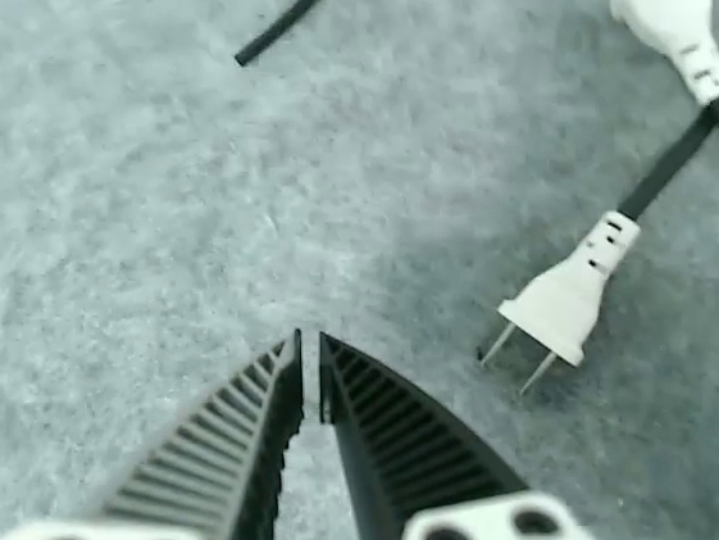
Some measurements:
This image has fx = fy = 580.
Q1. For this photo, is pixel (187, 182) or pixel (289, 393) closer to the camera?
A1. pixel (289, 393)

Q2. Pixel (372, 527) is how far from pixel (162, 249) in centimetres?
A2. 11.4 centimeters

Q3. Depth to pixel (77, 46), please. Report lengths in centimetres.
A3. 18.6 centimeters

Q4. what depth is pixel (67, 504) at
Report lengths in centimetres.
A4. 17.4 centimeters

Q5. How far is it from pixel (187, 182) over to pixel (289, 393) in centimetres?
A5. 8.7 centimeters

